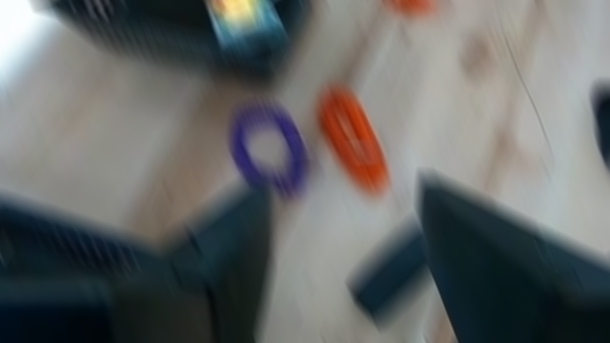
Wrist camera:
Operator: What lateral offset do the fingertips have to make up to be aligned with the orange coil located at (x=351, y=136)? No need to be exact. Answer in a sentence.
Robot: Compared with the fingertips, the orange coil located at (x=351, y=136) sits off to the side by 18 millimeters to the right.
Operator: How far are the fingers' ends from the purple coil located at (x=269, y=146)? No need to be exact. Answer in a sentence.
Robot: The gap between the jaw tips and the purple coil located at (x=269, y=146) is about 152 millimeters.
